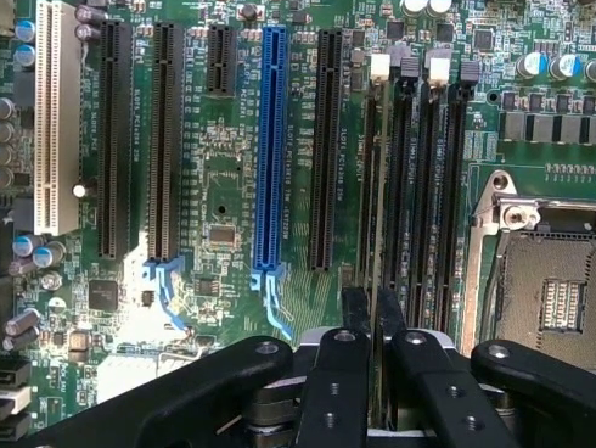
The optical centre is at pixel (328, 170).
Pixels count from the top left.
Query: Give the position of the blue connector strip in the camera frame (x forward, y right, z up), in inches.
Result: (7.0, -0.9, 0.3)
